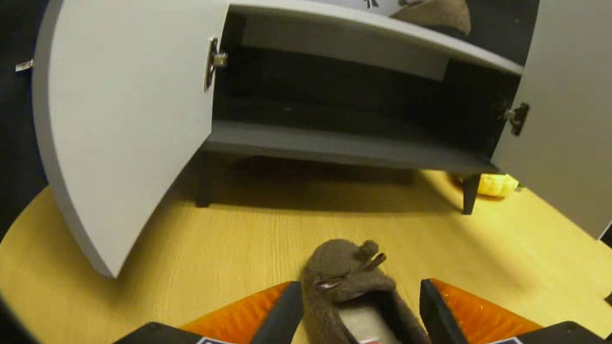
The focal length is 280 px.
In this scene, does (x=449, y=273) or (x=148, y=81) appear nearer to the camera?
(x=148, y=81)

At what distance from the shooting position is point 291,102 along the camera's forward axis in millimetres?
550

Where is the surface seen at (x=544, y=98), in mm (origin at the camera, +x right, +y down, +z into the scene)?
(340, -120, 270)

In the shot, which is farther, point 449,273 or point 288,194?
point 288,194

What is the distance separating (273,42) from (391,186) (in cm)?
43.2

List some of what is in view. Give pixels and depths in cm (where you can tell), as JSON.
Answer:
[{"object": "wooden floor", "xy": [227, 247], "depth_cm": 32.4}, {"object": "brown fuzzy slipper", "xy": [364, 333]}]

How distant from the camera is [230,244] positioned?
1.084ft

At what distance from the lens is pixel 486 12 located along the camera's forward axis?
390mm

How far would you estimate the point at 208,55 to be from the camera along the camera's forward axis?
25.0 centimetres

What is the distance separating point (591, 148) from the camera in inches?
7.62

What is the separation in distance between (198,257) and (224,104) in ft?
1.007

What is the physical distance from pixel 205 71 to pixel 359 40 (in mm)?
407

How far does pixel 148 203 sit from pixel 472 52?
1.387 feet

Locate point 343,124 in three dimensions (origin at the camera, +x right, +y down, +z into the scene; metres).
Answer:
(0.064, -0.094, 0.464)

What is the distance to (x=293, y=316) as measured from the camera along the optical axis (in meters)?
0.127

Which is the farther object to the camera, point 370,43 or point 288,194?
point 370,43

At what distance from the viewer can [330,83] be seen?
58.1 centimetres

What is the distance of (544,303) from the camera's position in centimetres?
23.5
